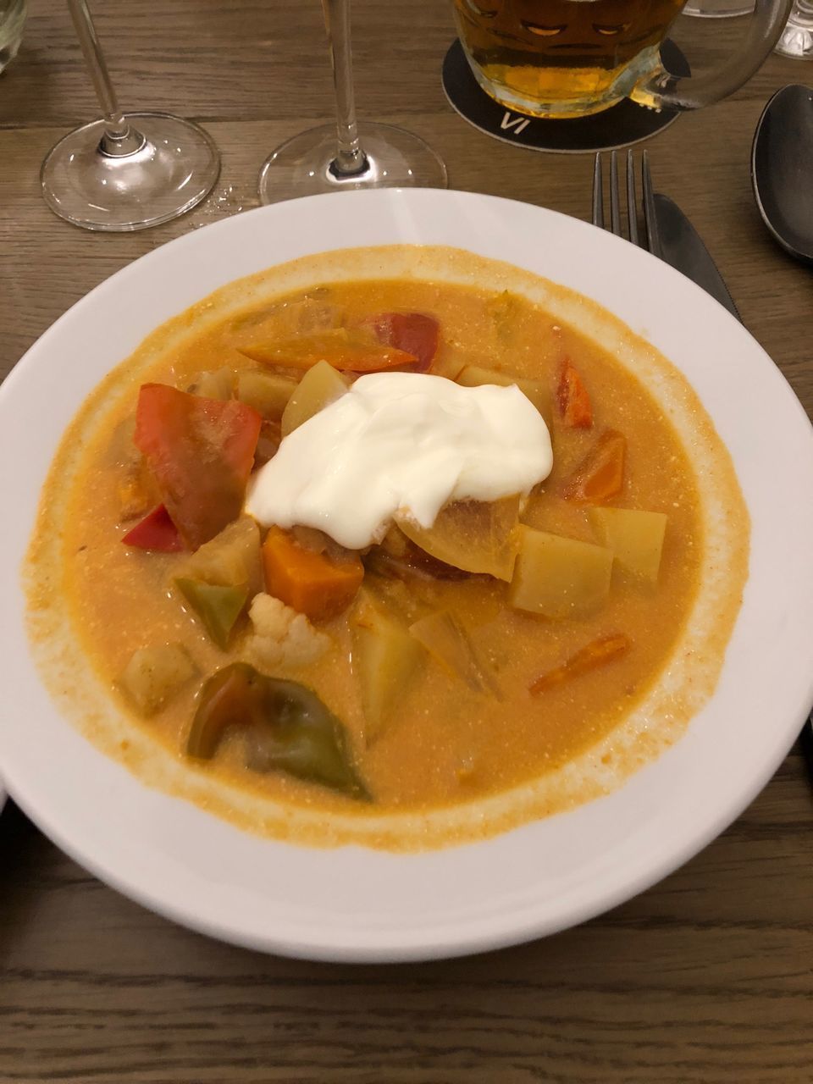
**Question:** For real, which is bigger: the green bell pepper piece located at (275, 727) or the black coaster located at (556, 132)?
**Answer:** When sizing up the green bell pepper piece located at (275, 727) and the black coaster located at (556, 132), the larger one is the black coaster.

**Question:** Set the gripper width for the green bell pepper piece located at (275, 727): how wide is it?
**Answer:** The green bell pepper piece located at (275, 727) is roughly 3 centimeters across.

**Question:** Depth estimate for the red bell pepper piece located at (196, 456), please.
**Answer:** The red bell pepper piece located at (196, 456) has a depth from the camera of 40 centimeters.

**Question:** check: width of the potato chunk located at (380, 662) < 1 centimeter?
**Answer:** No.

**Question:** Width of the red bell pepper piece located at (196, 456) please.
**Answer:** The true width of the red bell pepper piece located at (196, 456) is 4 centimeters.

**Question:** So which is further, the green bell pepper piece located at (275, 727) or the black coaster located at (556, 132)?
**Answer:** Of the pair the green bell pepper piece located at (275, 727) and the black coaster located at (556, 132), the one farther out is the black coaster.

